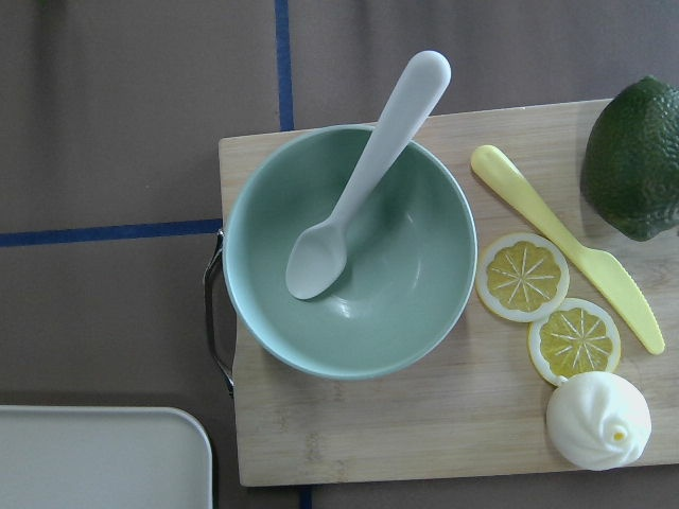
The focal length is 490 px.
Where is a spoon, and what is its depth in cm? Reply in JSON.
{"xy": [316, 260], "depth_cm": 29.9}
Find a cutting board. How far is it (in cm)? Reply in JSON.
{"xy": [460, 414], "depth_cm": 32.2}
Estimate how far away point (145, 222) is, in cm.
36.0
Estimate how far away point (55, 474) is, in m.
0.352
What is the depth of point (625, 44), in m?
0.341
